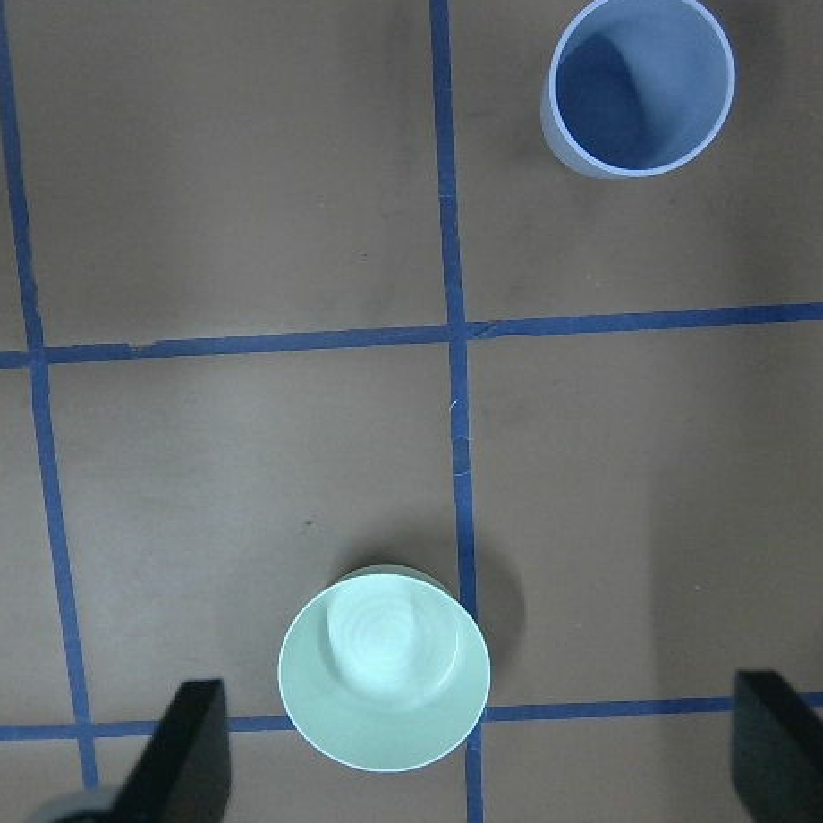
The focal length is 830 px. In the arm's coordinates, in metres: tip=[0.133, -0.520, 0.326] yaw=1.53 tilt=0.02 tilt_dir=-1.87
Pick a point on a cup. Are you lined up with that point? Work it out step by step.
Cup: pixel (643, 70)
Where the gripper would land: (447, 438)
Error right in the picture ≈ 0.103 m
Error up in the picture ≈ 0.193 m
Picture right, in the arm's axes = (cos(yaw), sin(yaw)) = (cos(1.53), sin(1.53)) = (0.041, 0.999)
Picture up, in the arm's axes = (-sin(yaw), cos(yaw)) = (-0.999, 0.041)
Move = error right · picture right + error up · picture up = 0.103 · (0.041, 0.999) + 0.193 · (-0.999, 0.041) = (-0.189, 0.111) m
Goal = tip + move = (0.133, -0.520) + (-0.189, 0.111) = (-0.056, -0.409) m
Length of the move = √((-0.189)² + 0.111²) = 0.219 m
Lined up (within 0.02 m)? 0.219 ≥ 0.02, so no
